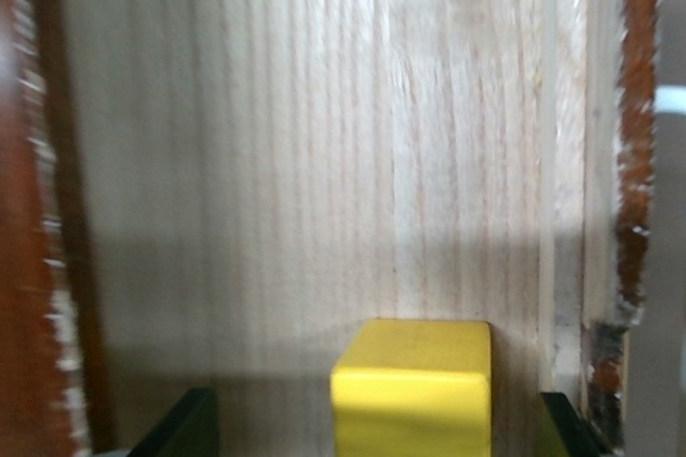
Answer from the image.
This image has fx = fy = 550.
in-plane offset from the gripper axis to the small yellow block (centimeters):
0.8 right, 0.6 up
